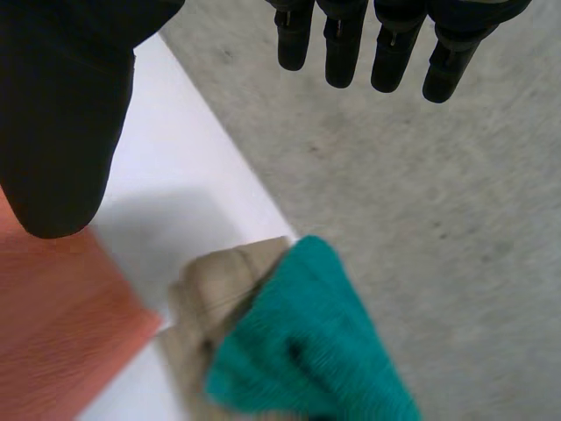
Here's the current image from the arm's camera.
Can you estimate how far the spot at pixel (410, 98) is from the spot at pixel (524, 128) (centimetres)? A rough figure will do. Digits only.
16
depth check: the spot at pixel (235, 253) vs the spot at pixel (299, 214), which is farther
spot at pixel (299, 214)
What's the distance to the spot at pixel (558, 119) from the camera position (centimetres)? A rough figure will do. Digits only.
47
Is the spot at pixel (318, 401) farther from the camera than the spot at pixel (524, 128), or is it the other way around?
spot at pixel (524, 128)
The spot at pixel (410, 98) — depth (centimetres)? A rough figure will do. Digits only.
51
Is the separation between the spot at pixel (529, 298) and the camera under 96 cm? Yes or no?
yes
